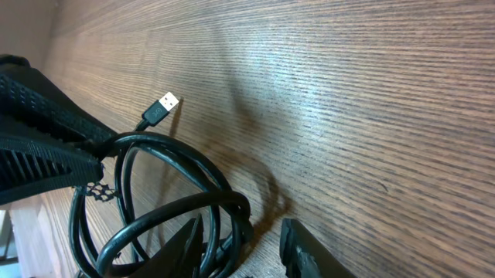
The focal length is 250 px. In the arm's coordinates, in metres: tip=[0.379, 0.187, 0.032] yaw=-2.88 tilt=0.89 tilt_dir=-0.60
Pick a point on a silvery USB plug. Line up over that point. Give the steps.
Silvery USB plug: at (166, 102)
Spot straight below the gripper: (299, 219)
Error right in the image ≈ -0.120 m
Error up in the image ≈ 0.088 m
Image right, in the arm's axes = (cos(yaw), sin(yaw)) = (cos(-2.88), sin(-2.88)) = (-0.966, -0.259)
Image up, in the arm's axes = (-sin(yaw), cos(yaw)) = (0.259, -0.966)
Move = error right * image right + error up * image up = -0.120 * (-0.966, -0.259) + 0.088 * (0.259, -0.966) = (0.139, -0.054) m
New position = tip + move = (0.379, 0.187) + (0.139, -0.054) = (0.518, 0.133) m
Distance to move = sqrt(0.139^2 + (-0.054)^2) = 0.149 m
Already lined up (within 0.02 m)? 0.149 >= 0.02, so no
